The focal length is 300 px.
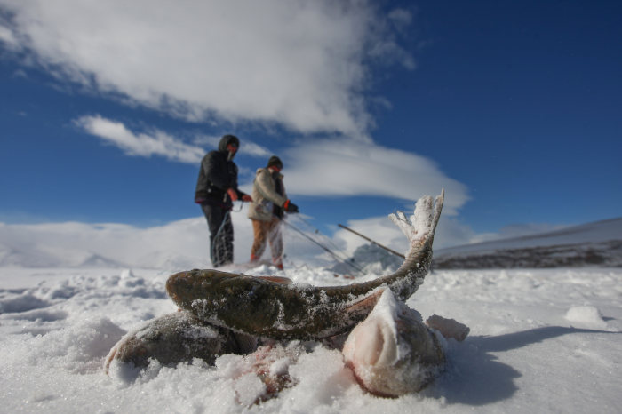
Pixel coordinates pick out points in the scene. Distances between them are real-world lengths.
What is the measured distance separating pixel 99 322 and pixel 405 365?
1861mm

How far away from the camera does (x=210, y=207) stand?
589 cm

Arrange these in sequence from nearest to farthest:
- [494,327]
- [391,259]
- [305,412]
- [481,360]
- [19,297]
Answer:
[305,412]
[481,360]
[494,327]
[19,297]
[391,259]

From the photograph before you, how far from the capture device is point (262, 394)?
1113 millimetres

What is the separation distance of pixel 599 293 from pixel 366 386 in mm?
4315

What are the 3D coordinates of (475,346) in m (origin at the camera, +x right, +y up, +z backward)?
(0.89, -0.75, -1.60)

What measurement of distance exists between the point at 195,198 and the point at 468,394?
18.9 feet

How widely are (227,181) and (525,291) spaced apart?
5129 millimetres

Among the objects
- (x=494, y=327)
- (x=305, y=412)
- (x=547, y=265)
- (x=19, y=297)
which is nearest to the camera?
(x=305, y=412)

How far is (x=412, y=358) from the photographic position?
1.03m

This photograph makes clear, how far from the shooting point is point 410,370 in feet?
3.36

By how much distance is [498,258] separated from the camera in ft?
40.5

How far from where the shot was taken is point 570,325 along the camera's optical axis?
2.14 m

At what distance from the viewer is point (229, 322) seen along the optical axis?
1356 mm

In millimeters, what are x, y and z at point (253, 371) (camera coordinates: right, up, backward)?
(-241, -693, -1246)

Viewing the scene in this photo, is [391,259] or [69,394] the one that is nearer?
[69,394]

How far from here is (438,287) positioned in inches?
165

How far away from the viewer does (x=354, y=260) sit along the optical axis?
247 inches

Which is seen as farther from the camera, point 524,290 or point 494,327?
point 524,290

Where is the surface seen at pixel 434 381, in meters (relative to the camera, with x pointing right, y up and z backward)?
(0.47, -0.66, -1.13)

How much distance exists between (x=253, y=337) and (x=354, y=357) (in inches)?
22.4

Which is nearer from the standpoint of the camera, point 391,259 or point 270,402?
point 270,402

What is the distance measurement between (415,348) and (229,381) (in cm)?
73
